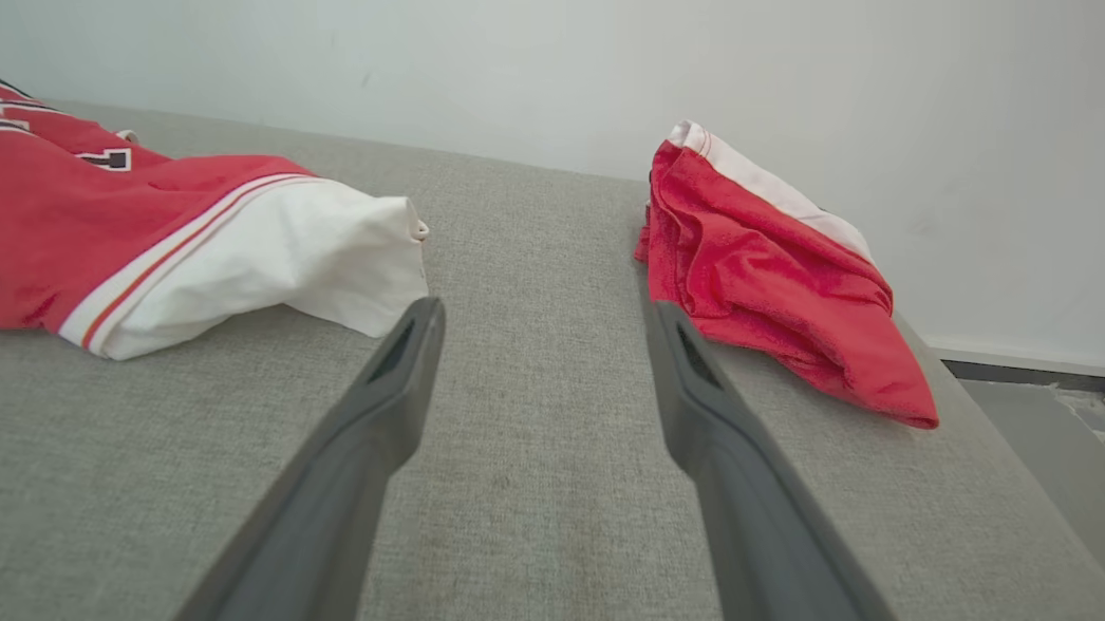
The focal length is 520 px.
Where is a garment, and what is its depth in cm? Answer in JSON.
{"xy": [757, 260], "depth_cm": 27.3}
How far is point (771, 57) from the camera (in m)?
0.57
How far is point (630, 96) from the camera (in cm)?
59.2
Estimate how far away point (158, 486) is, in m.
0.17
